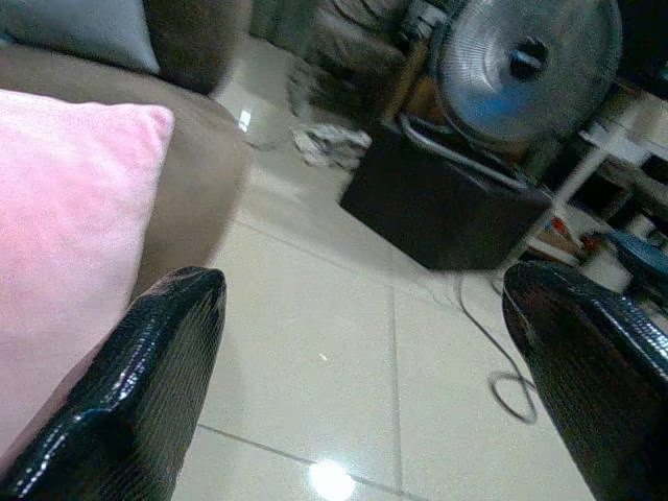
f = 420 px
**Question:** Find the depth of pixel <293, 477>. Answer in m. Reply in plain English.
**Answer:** The depth at pixel <293, 477> is 0.679 m.

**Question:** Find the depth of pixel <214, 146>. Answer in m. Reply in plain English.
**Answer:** The depth at pixel <214, 146> is 0.577 m.

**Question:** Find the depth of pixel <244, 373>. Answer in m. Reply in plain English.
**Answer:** The depth at pixel <244, 373> is 0.784 m.

